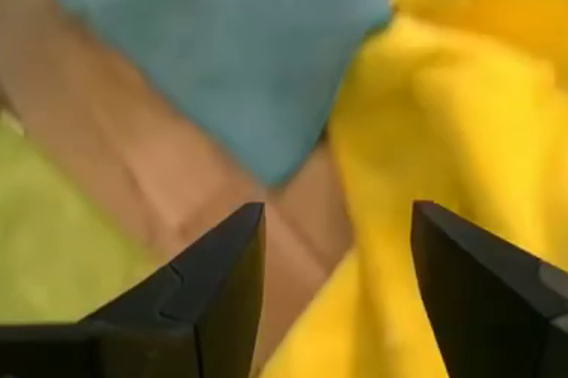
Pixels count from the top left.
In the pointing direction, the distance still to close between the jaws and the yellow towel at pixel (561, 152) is 82 millimetres.
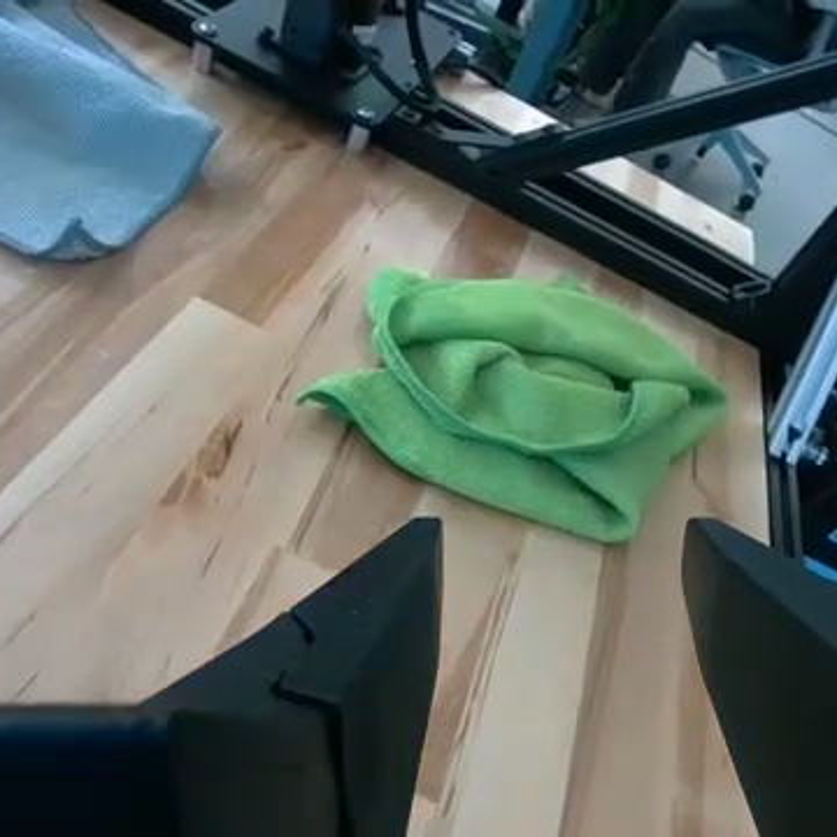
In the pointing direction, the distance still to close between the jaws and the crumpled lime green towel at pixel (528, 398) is 233 millimetres.
